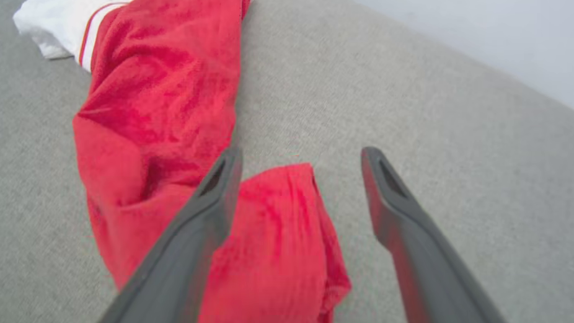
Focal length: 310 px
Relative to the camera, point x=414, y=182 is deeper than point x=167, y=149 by 5 cm.
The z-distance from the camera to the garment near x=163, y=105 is 22 cm.
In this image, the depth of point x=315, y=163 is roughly 25 cm.
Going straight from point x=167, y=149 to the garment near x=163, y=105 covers 4 cm.
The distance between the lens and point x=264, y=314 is 17 cm.
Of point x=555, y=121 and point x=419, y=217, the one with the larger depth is point x=555, y=121.
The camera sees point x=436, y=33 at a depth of 52 cm.
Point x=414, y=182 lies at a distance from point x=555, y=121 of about 21 cm.
